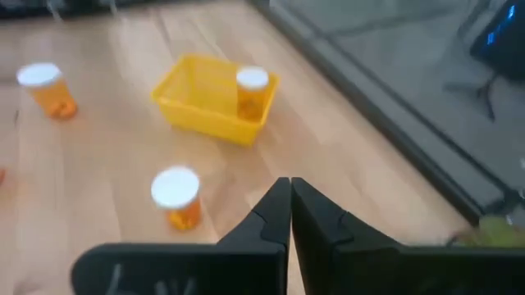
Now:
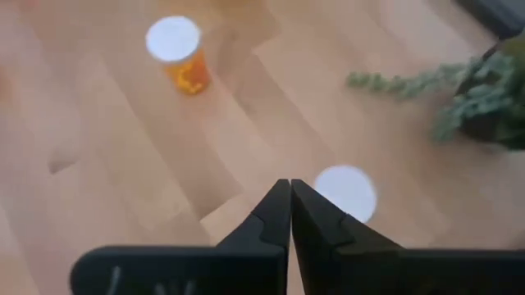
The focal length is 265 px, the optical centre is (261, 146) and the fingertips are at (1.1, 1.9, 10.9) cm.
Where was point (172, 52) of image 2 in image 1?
[172, 198]
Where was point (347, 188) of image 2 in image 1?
out of view
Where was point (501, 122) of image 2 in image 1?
out of view
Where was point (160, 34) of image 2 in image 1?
[163, 183]
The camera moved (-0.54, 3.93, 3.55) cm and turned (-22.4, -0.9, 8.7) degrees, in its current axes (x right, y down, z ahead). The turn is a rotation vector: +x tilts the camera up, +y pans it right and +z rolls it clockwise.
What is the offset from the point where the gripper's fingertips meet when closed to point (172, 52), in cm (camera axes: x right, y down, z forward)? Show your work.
Same point in image 1: (172, 198)
Lens distortion: small
Without the rotation = (172, 198) rotated by (22.4, 0.9, -8.7) degrees = (178, 106)
Parallax in y = 106 − 52 = 54 px
Pixels from centre = 106 − 146 = -40 px
Depth = (focal length × move down − pixels from centre × move ahead) ÷ parallax = (265 × 3.93 − (-40) × 3.55) ÷ 54 = (1041.45 − (-142)) ÷ 54 = 1183.45 ÷ 54 = 21.9 cm
Right of the camera = (x − centre x) × depth ÷ focal length = (172 − 261) × 21.9 ÷ 265 = -7.4 cm
Down from the camera = (y − centre y) × depth ÷ focal length = (52 − 146) × 21.9 ÷ 265 = -7.8 cm
Offset = (right, down, depth) − fingertips = (-7.4, -7.8, 21.9) − (1.1, 1.9, 10.9) = (-8.5, -9.7, 11.0) cm
Would the fingertips close on that exact spot? no
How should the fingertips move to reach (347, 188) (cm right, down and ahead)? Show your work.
Same point in image 1: out of view, so can't triangulate
Depth by eye ≈ 18.4 cm
Right of the camera = (x − centre x) × depth ÷ focal length = (347 − 261) × 18.4 ÷ 265 = 6.0 cm
Down from the camera = (y − centre y) × depth ÷ focal length = (188 − 146) × 18.4 ÷ 265 = 2.9 cm
Offset = (right, down, depth) − fingertips = (6.0, 2.9, 18.4) − (1.1, 1.9, 10.9) = (4.9, 1.0, 7.5) cm
Would the fingertips close on that exact spot? no
